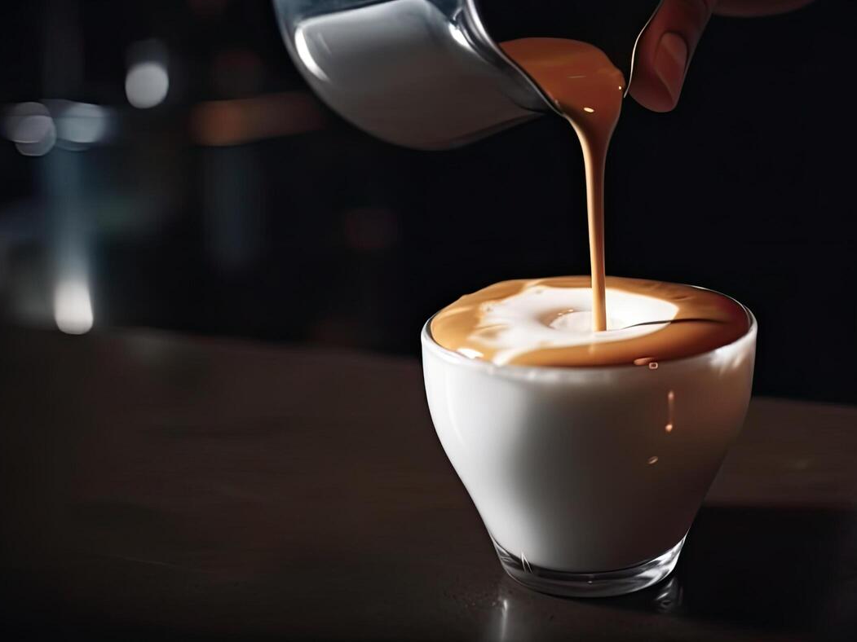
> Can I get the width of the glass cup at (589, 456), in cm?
approximately 7.1 centimeters
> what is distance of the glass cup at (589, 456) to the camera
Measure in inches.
approximately 18.4 inches
